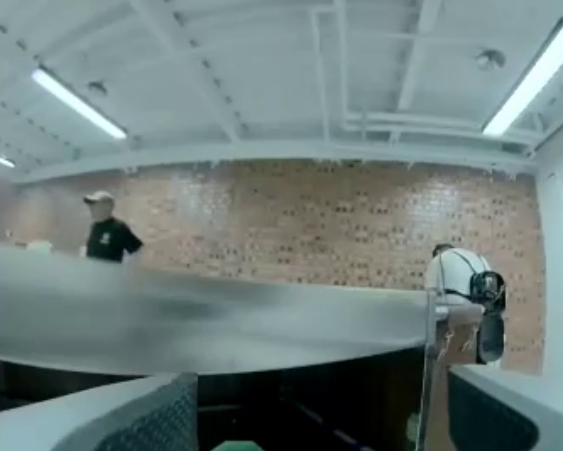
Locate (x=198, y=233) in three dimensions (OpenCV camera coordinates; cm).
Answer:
(-96.2, 9.1, 297.8)

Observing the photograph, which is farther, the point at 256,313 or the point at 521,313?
the point at 521,313

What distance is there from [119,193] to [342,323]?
406.3 cm

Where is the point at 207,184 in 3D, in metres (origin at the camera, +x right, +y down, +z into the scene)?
(-0.904, -0.493, 3.124)

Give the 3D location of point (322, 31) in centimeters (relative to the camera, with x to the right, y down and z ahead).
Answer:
(24.9, -148.1, 169.0)

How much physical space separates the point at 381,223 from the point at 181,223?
2.30 m

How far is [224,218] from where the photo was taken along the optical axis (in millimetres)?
2944

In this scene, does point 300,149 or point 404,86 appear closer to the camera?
point 404,86

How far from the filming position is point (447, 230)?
228.5 centimetres

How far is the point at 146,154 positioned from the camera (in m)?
3.48

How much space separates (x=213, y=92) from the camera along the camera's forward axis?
250.2 centimetres

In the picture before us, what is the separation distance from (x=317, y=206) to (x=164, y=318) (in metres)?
2.56

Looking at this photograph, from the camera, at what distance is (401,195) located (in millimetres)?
2511

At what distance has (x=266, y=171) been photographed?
9.756ft

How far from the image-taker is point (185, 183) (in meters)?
3.22

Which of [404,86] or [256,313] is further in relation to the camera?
[404,86]

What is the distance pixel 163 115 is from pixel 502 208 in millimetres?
4194

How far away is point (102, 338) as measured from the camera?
177 millimetres

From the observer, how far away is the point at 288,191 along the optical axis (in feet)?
9.30

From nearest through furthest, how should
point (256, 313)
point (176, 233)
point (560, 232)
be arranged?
point (256, 313) < point (560, 232) < point (176, 233)

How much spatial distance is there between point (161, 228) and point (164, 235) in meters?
0.11

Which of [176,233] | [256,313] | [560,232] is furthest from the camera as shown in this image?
[176,233]

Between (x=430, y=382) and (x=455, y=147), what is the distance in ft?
9.84
